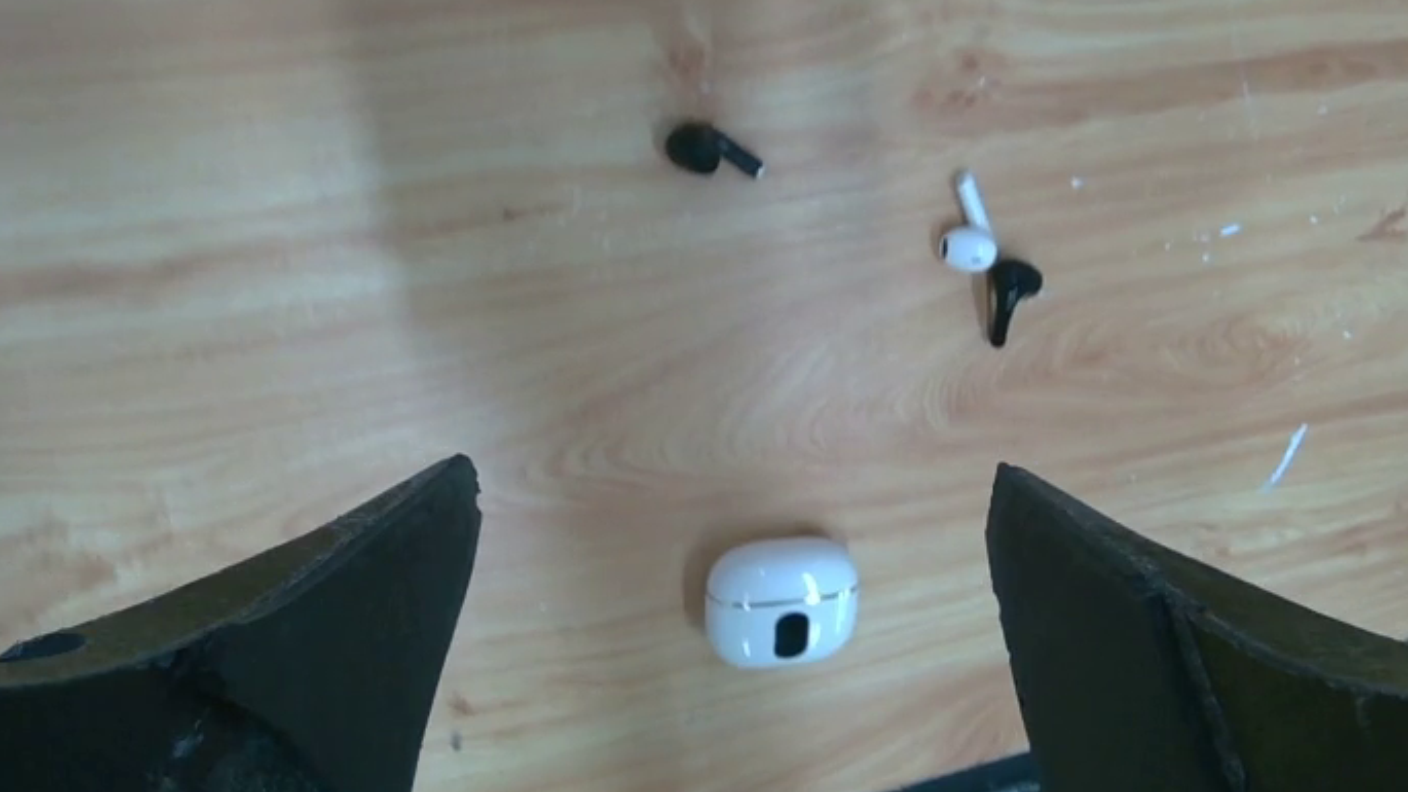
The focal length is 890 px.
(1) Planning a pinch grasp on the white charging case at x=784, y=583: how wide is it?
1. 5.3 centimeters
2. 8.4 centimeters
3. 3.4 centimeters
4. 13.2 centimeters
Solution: 1.
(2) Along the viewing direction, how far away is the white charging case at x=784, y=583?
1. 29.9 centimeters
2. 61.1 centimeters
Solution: 1.
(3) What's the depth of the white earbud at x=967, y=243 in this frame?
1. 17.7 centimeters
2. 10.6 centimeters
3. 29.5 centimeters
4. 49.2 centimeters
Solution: 3.
